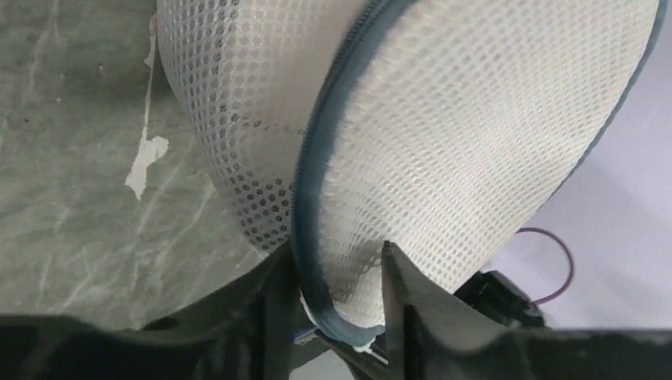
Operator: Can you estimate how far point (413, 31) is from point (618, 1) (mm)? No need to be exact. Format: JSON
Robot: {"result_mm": 94}
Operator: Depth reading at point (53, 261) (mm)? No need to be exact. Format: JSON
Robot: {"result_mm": 192}
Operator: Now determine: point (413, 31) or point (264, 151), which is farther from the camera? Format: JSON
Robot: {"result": "point (264, 151)"}
